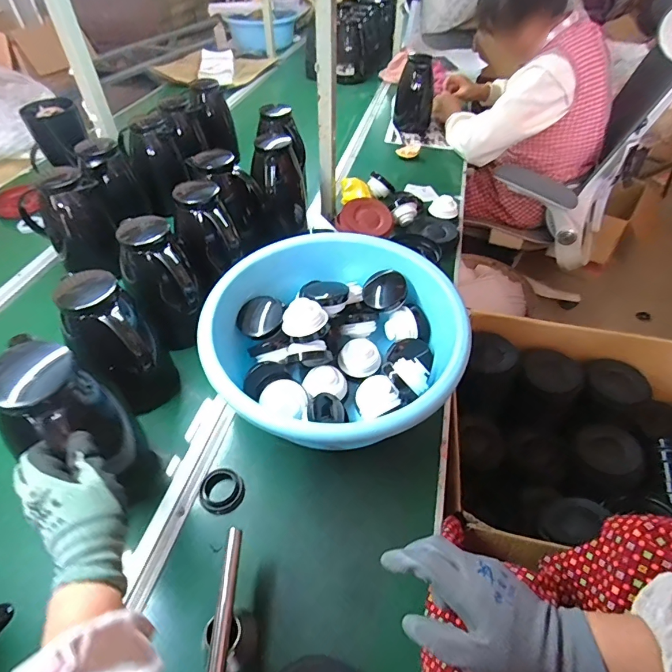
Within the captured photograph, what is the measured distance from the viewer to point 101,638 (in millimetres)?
289

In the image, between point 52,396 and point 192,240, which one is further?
point 192,240

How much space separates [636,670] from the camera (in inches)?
12.63

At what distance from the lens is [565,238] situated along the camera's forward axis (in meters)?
1.370

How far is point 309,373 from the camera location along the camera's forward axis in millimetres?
666

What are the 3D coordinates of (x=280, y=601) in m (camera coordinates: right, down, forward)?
(-0.065, 0.309, 0.494)

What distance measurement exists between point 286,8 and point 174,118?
1.531m

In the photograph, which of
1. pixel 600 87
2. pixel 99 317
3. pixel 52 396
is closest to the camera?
pixel 52 396

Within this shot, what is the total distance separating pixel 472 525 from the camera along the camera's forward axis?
0.579 m

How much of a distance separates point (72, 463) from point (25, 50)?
7.993ft

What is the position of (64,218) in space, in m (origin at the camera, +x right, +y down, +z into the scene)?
(-0.495, -0.214, 0.772)

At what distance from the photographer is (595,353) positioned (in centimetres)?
84.0

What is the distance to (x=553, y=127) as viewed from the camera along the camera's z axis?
1297 millimetres

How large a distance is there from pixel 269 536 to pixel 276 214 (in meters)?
0.644

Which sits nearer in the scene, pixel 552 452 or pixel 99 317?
pixel 99 317

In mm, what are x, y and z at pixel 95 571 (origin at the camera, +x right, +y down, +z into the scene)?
(-188, 185, 333)

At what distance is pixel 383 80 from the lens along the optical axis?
170.6cm

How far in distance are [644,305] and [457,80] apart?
4.959 ft

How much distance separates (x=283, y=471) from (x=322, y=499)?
6.8 centimetres

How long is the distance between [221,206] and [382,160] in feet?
2.430

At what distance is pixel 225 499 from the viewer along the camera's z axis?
56.3 cm

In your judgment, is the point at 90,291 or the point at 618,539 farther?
the point at 90,291

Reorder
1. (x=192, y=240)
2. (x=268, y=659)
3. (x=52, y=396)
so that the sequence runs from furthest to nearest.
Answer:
(x=192, y=240), (x=268, y=659), (x=52, y=396)
